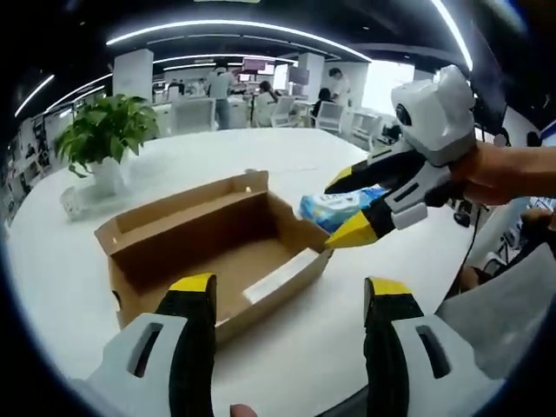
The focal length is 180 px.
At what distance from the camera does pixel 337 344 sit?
0.633 ft

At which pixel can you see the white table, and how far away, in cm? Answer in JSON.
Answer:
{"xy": [286, 164], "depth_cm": 64.8}

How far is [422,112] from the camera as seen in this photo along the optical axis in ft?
0.317

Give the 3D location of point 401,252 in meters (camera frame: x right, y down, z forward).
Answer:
(0.264, 0.115, 0.349)

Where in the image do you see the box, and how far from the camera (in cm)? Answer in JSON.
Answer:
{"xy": [209, 252], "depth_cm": 28.3}

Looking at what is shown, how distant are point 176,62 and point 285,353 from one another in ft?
22.271

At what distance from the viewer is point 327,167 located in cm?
68.1

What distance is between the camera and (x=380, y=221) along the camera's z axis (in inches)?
5.52

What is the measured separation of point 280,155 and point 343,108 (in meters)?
2.661

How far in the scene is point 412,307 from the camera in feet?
0.208

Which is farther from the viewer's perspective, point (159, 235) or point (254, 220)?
point (254, 220)

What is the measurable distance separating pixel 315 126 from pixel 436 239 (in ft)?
9.435

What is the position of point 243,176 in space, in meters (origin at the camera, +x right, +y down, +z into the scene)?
(-0.094, -0.055, 0.401)

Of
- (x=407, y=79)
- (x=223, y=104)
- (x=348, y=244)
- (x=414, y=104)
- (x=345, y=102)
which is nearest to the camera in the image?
(x=414, y=104)

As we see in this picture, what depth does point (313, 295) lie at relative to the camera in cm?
26.1

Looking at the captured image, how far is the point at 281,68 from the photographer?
4954mm

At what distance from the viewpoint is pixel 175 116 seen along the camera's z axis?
4.648 feet

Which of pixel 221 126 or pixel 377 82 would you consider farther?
pixel 377 82

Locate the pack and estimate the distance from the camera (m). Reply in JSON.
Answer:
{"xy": [342, 208], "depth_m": 0.350}

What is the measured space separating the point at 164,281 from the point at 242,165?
1.493 ft
